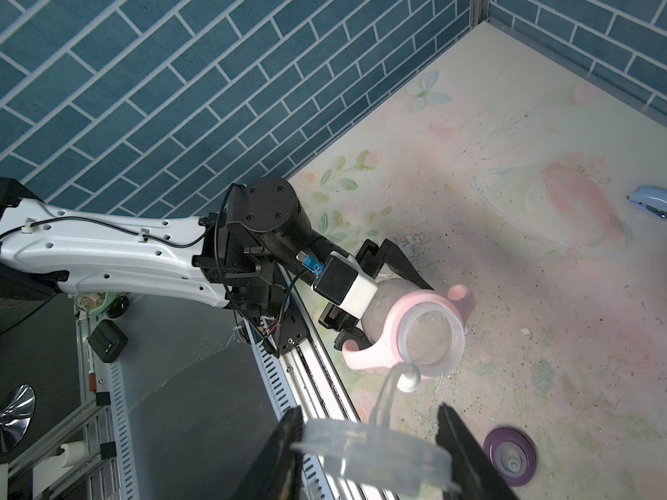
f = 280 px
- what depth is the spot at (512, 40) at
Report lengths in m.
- It's 0.618 m away.
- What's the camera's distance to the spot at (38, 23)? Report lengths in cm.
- Depth: 43.2 cm.
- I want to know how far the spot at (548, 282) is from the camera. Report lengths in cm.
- It's about 42.5 cm away.
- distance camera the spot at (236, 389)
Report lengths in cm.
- The camera is 57.6 cm from the spot at (236, 389).
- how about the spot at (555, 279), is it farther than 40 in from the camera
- No
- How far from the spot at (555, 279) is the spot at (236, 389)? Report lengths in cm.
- It's about 61.3 cm.
